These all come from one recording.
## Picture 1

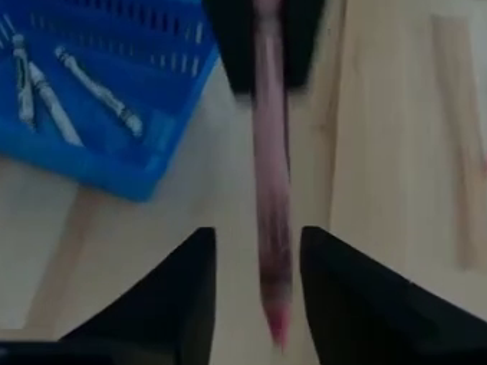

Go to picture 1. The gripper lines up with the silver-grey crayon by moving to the left.
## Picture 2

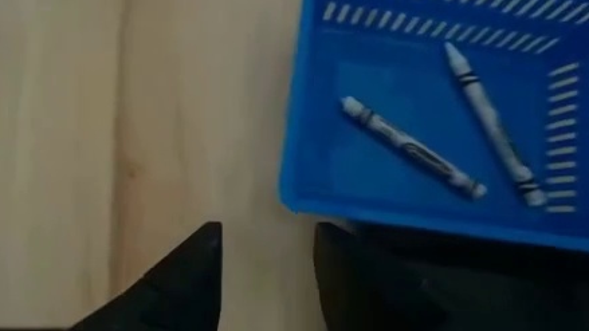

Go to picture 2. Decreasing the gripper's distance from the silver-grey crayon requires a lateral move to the right.
